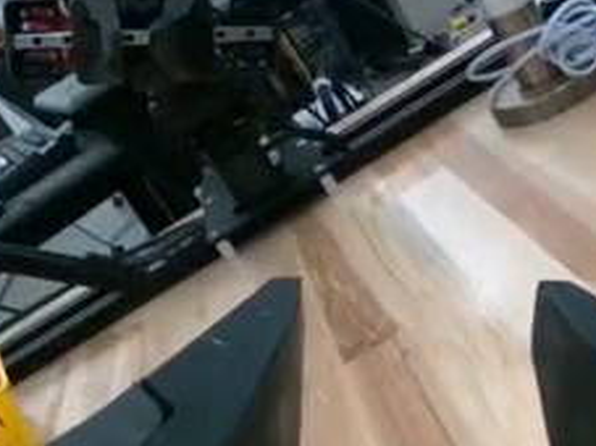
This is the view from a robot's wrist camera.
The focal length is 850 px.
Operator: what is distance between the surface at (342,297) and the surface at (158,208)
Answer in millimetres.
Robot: About 834 mm.
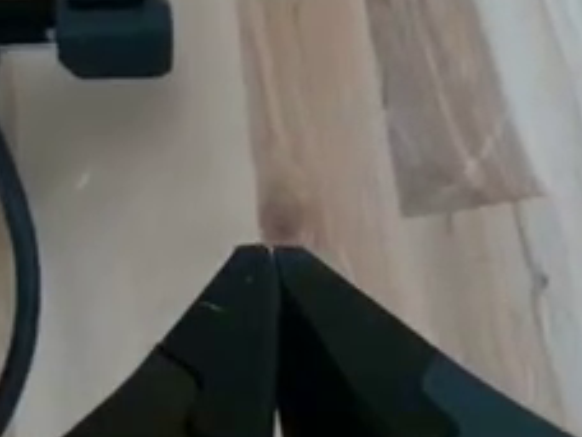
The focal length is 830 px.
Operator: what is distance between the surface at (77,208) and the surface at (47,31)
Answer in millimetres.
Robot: About 74 mm.
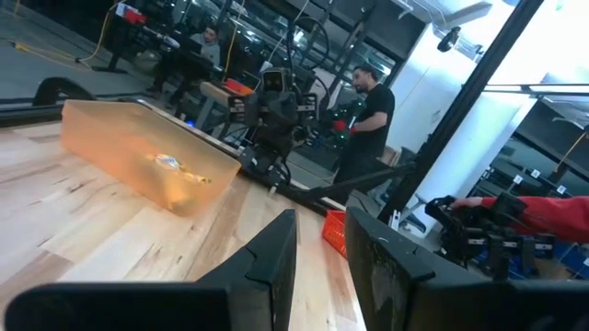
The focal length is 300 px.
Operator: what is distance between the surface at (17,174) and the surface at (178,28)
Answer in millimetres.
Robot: About 4479 mm.
